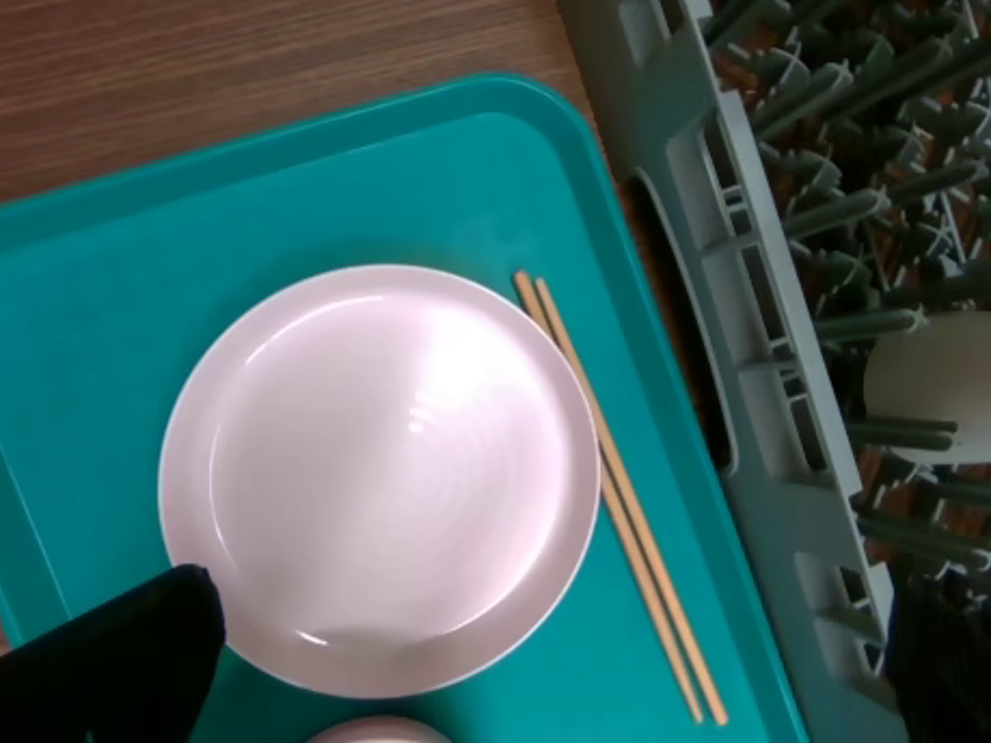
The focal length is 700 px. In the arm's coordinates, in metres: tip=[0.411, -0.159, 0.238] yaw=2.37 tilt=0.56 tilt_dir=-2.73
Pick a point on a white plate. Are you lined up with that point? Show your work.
White plate: at (383, 474)
Spot straight below the gripper: (434, 459)
Error right in the image ≈ -0.023 m
Error up in the image ≈ -0.007 m
Image right, in the arm's axes = (cos(yaw), sin(yaw)) = (cos(2.37), sin(2.37)) = (-0.717, 0.697)
Image up, in the arm's axes = (-sin(yaw), cos(yaw)) = (-0.697, -0.717)
Move = error right × image right + error up × image up = -0.023 × (-0.717, 0.697) + (-0.007) × (-0.697, -0.717) = (0.021, -0.011) m
Goal = tip + move = (0.411, -0.159) + (0.021, -0.011) = (0.432, -0.170) m
Distance to move = √(0.021² + (-0.011)²) = 0.024 m
Lined up (within 0.02 m)? 0.024 ≥ 0.02, so no
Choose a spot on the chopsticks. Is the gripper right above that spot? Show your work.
Chopsticks: at (607, 484)
Spot straight below the gripper: (434, 459)
Error right in the image ≈ 0.083 m
Error up in the image ≈ -0.014 m
Image right, in the arm's axes = (cos(yaw), sin(yaw)) = (cos(2.37), sin(2.37)) = (-0.717, 0.697)
Image up, in the arm's axes = (-sin(yaw), cos(yaw)) = (-0.697, -0.717)
Move = error right × image right + error up × image up = 0.083 × (-0.717, 0.697) + (-0.014) × (-0.697, -0.717) = (-0.050, 0.068) m
Goal = tip + move = (0.411, -0.159) + (-0.050, 0.068) = (0.361, -0.091) m
Distance to move = √((-0.050)² + 0.068²) = 0.084 m
Lined up (within 0.02 m)? 0.084 ≥ 0.02, so no
